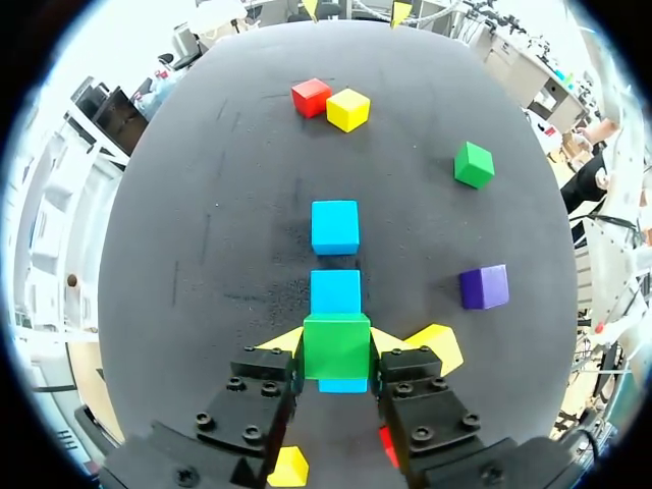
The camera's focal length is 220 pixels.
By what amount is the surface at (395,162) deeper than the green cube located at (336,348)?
91 millimetres

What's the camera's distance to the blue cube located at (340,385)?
112 millimetres

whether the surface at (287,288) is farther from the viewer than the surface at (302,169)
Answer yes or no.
no

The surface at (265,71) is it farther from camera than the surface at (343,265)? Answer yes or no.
yes

